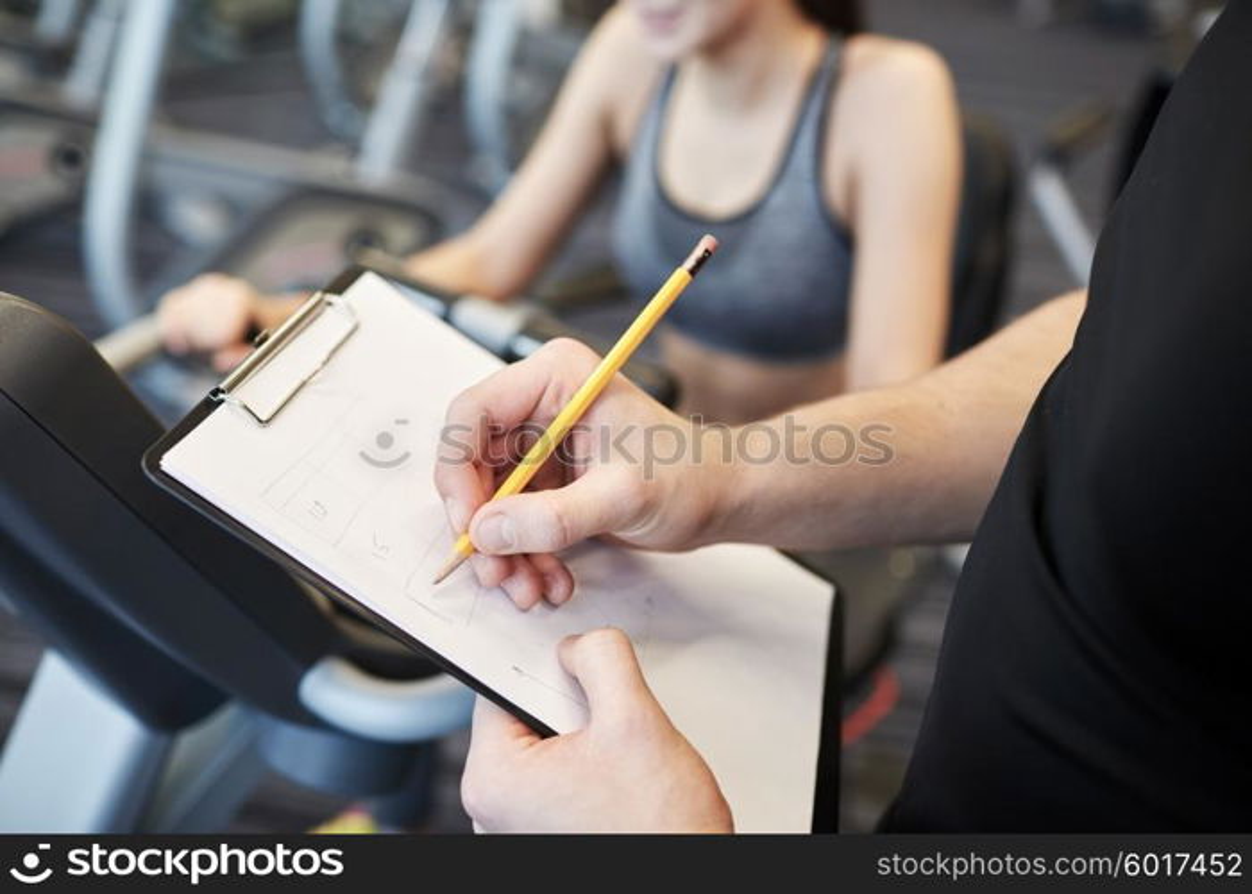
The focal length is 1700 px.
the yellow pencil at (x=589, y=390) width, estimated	0.007 m
